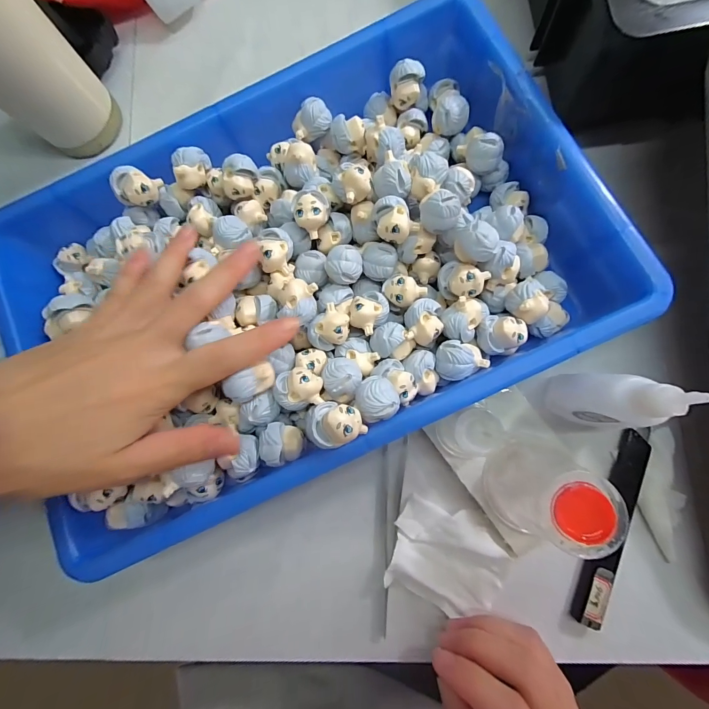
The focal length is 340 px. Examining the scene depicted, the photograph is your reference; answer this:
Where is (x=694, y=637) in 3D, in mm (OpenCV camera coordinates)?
(208, 173, 219)

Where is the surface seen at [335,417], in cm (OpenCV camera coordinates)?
(-0.9, 3.1, 17.6)

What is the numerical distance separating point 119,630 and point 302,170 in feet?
1.119

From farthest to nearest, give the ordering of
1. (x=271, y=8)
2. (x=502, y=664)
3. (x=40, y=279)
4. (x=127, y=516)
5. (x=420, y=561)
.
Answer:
(x=271, y=8) → (x=40, y=279) → (x=420, y=561) → (x=127, y=516) → (x=502, y=664)

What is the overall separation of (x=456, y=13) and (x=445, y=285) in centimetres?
18.2

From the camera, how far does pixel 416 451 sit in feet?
0.799

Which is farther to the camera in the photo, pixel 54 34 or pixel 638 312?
pixel 54 34

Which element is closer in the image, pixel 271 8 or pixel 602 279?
pixel 602 279

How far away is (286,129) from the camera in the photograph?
0.252m

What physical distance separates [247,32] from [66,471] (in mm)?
379

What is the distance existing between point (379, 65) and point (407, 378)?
223 mm

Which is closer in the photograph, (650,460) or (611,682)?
(650,460)

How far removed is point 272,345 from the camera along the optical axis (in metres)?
0.180

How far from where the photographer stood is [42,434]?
0.144 m

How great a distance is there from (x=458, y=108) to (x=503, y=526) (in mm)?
281

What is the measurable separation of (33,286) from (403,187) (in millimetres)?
280

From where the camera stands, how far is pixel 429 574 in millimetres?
231

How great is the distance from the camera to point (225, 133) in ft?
0.778

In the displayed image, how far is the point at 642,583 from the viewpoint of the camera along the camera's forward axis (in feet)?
0.730

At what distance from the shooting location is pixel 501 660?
0.612 ft

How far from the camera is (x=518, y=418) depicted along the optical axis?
23.4 centimetres

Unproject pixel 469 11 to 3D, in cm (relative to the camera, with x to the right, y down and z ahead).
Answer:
(7.4, -22.1, 21.6)

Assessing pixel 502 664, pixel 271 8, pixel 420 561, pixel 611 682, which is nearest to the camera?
pixel 502 664
